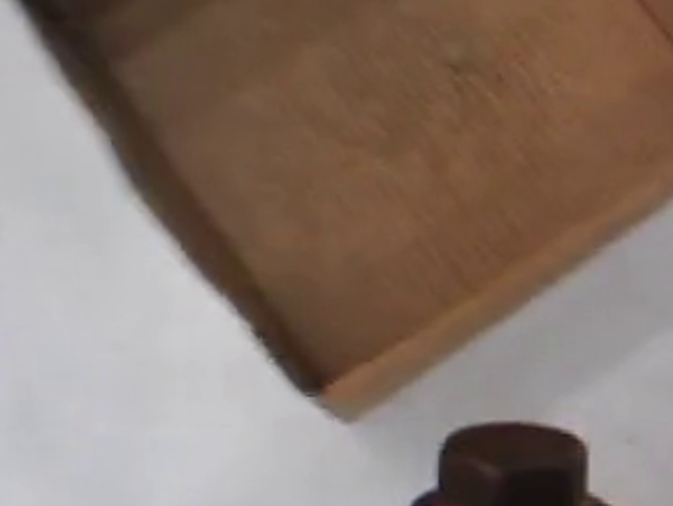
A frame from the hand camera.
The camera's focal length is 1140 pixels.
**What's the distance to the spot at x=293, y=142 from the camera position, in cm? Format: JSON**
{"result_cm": 34.0}

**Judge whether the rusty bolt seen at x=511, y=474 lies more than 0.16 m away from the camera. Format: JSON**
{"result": false}

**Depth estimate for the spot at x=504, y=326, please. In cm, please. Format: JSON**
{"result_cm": 32.0}

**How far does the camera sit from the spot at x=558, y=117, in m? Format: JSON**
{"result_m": 0.333}

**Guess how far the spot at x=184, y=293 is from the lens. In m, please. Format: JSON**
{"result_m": 0.332}

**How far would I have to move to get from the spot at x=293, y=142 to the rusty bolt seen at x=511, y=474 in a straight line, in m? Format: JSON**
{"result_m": 0.245}

